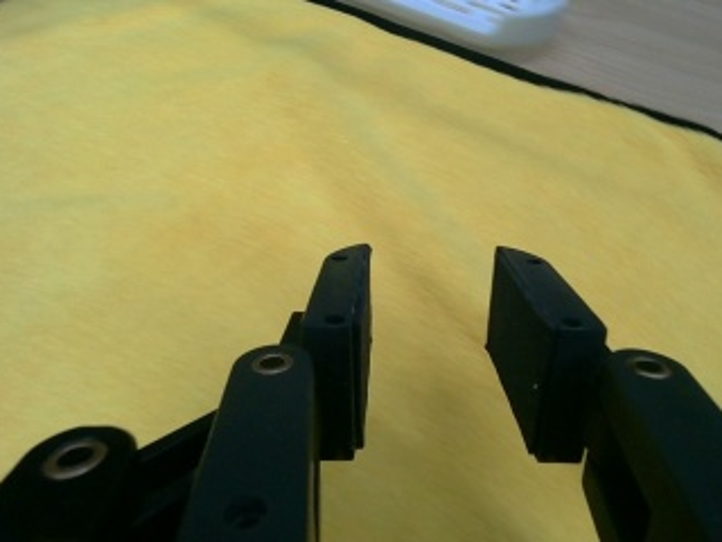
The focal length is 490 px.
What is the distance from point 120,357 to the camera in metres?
0.152

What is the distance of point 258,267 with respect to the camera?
171 millimetres

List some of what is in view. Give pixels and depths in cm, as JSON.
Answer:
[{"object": "cloth", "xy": [256, 170], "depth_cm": 19.8}]

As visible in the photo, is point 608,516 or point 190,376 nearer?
point 608,516

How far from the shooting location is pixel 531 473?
0.132 metres

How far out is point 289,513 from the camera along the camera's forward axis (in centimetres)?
4.6

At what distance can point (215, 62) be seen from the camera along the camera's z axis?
0.239 meters

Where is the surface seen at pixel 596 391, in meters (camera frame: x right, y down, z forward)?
(0.036, 0.018, 0.072)

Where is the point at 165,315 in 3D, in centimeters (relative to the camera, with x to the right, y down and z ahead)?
(-6.2, 1.4, 16.1)

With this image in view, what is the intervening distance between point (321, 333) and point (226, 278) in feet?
0.331

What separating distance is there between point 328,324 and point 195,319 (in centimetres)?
9.6

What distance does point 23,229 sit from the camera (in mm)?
180

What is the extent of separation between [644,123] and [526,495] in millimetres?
180

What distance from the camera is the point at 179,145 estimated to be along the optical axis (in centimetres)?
20.5

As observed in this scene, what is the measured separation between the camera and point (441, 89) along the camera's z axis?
230 millimetres

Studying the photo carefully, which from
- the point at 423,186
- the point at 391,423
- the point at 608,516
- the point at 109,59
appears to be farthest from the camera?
the point at 109,59

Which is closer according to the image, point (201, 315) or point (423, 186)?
point (201, 315)

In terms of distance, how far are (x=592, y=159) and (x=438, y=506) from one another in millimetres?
156
